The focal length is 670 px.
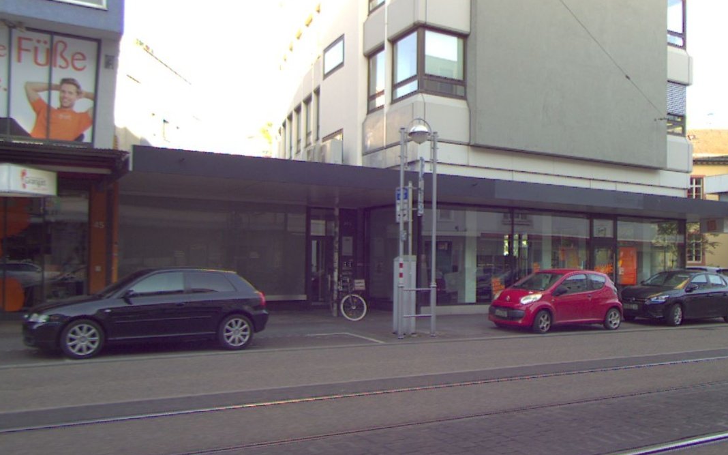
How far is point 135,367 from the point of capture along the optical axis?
30.8 feet

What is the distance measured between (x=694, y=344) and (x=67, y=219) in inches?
573

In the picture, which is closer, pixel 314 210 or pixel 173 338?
pixel 173 338

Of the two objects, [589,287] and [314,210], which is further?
[314,210]

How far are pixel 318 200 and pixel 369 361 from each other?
39.6 ft

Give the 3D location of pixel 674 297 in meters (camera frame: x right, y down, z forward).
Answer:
(8.51, 1.86, 18.02)

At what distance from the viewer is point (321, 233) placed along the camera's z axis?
71.3 ft

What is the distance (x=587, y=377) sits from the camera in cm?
796

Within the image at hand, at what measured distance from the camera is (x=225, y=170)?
14.6 metres

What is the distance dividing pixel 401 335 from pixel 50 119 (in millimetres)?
9516

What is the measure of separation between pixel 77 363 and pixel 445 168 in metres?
12.4

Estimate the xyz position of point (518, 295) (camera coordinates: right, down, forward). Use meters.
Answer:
(3.65, 1.52, 15.61)

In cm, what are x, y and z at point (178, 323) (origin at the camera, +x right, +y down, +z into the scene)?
(-316, 158, 1153)

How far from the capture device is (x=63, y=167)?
1487cm

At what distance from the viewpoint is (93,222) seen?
1666 centimetres

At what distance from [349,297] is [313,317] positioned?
1627mm

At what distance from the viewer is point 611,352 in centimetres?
1034

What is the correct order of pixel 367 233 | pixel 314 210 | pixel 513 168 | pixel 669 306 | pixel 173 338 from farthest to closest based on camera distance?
1. pixel 314 210
2. pixel 367 233
3. pixel 513 168
4. pixel 669 306
5. pixel 173 338

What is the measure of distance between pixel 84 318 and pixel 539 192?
12.7 metres

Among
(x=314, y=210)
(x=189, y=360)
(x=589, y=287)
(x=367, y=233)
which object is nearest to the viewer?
(x=189, y=360)

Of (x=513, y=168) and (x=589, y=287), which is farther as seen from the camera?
(x=513, y=168)

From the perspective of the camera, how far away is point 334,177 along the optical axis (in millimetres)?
15776

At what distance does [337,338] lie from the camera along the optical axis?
1316 cm
